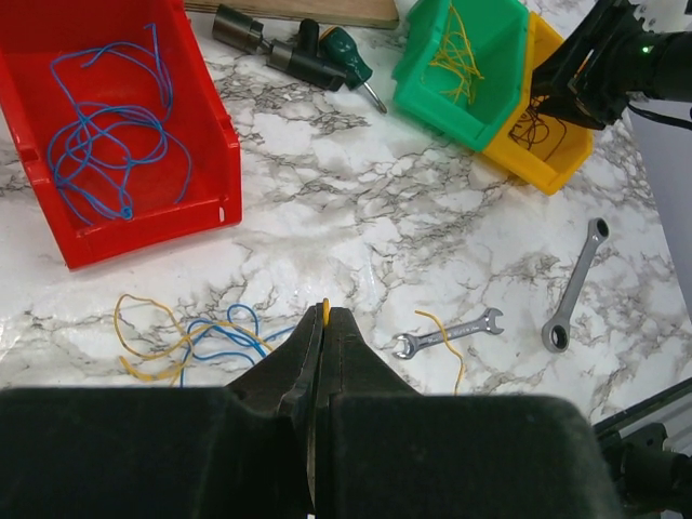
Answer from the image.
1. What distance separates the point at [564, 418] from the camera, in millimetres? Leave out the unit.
32
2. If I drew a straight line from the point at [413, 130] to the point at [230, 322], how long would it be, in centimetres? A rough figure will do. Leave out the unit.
29
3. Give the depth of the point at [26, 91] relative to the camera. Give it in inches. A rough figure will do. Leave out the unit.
12
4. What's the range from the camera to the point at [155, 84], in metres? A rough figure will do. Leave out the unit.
0.34
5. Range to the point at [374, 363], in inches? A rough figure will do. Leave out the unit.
4
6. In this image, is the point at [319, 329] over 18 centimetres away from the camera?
no
